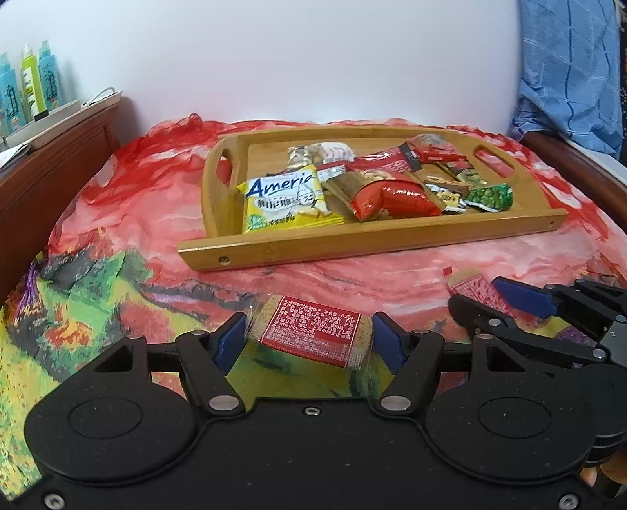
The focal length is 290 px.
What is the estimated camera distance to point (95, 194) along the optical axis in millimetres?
355

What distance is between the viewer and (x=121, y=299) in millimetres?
184

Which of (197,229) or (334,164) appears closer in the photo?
(197,229)

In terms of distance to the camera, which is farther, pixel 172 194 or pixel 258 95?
pixel 258 95

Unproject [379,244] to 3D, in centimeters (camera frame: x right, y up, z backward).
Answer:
(5.0, 0.2, -21.2)

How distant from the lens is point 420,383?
0.07 metres

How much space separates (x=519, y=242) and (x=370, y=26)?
20.35 inches

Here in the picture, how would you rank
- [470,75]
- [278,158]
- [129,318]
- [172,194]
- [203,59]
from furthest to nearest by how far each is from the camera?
[470,75], [203,59], [278,158], [172,194], [129,318]

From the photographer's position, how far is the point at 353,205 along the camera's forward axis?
21.1 cm

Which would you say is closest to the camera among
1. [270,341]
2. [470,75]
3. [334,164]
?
[270,341]

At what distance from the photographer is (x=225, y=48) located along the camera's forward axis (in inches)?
18.87

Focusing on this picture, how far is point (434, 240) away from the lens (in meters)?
0.22

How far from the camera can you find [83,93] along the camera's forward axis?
467 mm

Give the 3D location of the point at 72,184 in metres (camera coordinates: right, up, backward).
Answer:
(-0.388, 0.103, -0.349)

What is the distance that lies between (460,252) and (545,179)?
13.46 inches

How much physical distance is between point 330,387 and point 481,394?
10.3 centimetres

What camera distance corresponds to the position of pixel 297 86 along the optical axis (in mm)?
550

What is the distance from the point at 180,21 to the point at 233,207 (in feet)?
1.67

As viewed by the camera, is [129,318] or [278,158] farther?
[278,158]

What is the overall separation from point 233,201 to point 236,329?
153mm

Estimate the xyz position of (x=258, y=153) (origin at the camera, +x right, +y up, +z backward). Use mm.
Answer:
(-69, 122, -362)

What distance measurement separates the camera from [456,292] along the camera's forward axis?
7.26 inches

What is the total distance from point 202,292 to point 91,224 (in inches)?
8.65
